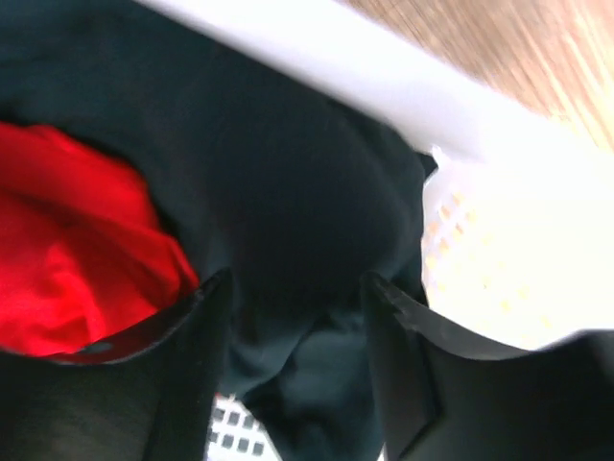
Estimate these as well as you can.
The spot at pixel column 514, row 219 lies at roughly 21 centimeters from the camera.
The depth of the spot at pixel column 471, row 230 is 21 centimeters.
From the camera's viewpoint, the farther of the spot at pixel column 444, row 427 and the spot at pixel column 335, row 124 is the spot at pixel column 335, row 124.
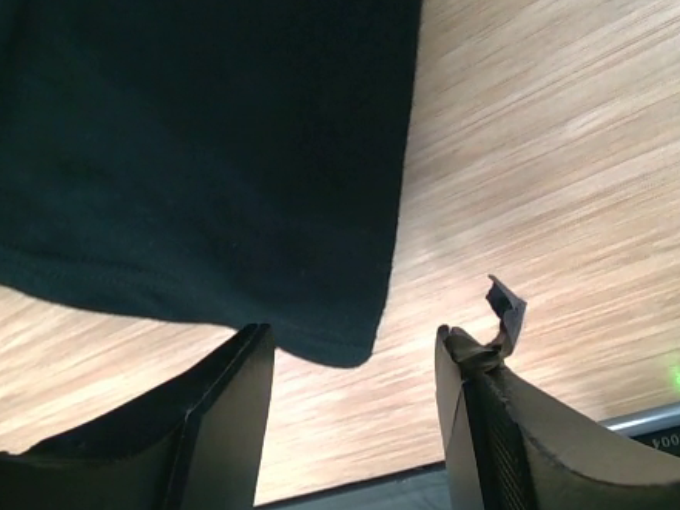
The spot at pixel column 377, row 296 lies at roughly 17 centimeters from the camera.
The depth of the spot at pixel column 568, row 307 is 17 centimeters.
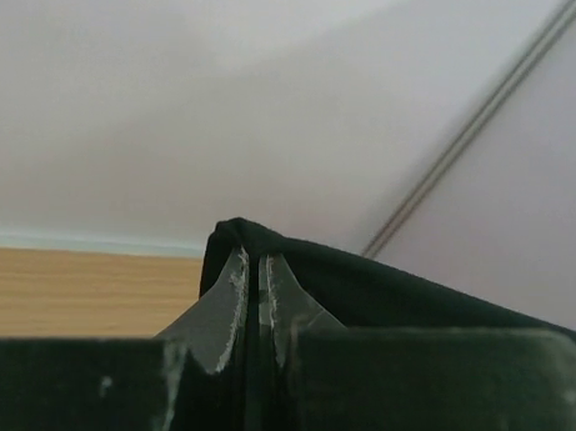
The spot at pixel column 239, row 215 lies at roughly 100 centimeters from the camera.
The depth of the spot at pixel column 431, row 141 is 105 centimeters.
